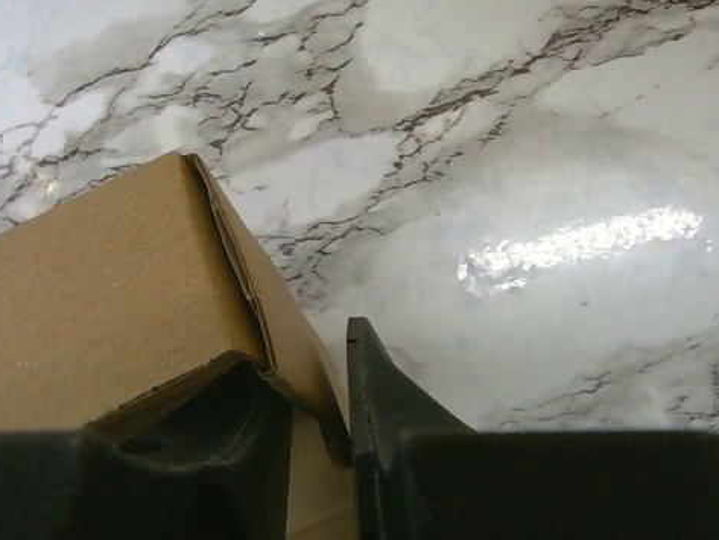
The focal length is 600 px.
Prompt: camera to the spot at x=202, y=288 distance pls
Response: approximately 4.0 in

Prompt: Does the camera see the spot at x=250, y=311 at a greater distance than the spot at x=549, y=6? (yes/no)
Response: no

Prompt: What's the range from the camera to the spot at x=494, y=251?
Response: approximately 7.3 in

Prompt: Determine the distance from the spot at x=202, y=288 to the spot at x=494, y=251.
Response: approximately 4.2 in

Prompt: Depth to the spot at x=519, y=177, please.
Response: approximately 7.3 in

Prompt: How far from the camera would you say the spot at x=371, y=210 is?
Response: approximately 7.5 in

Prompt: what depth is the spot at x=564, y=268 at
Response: approximately 7.1 in

